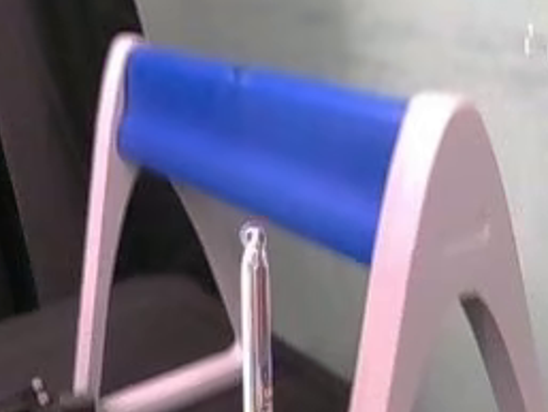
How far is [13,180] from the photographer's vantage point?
93.3 cm

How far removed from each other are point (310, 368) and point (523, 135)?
11.87 inches

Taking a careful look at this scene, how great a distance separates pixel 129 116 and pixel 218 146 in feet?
0.38

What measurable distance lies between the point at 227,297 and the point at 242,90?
26.5 centimetres

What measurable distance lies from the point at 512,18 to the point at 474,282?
475mm

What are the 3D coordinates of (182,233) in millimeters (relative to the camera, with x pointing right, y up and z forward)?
(-134, -41, 1211)

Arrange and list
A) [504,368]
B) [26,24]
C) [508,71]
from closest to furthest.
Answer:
[504,368], [508,71], [26,24]

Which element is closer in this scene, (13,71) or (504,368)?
(504,368)

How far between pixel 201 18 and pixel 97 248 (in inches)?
28.67

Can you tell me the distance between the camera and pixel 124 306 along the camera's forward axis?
31.28 inches

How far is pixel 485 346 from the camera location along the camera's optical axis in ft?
1.25

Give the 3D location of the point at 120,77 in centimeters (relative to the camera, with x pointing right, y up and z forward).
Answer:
(-10.0, 8.2, 54.0)

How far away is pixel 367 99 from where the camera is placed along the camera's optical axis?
358 millimetres

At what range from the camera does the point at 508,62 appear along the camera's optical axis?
2.558 feet

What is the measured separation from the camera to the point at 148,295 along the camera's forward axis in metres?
0.81

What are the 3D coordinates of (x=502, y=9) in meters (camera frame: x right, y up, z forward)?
(0.201, 0.174, 0.768)

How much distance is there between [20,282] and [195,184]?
71.0cm

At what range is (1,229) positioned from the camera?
1.08 meters

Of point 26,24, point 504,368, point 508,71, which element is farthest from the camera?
point 26,24

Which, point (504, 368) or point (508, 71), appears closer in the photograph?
point (504, 368)

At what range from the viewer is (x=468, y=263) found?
1.125ft

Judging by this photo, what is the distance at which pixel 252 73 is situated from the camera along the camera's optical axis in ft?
1.41
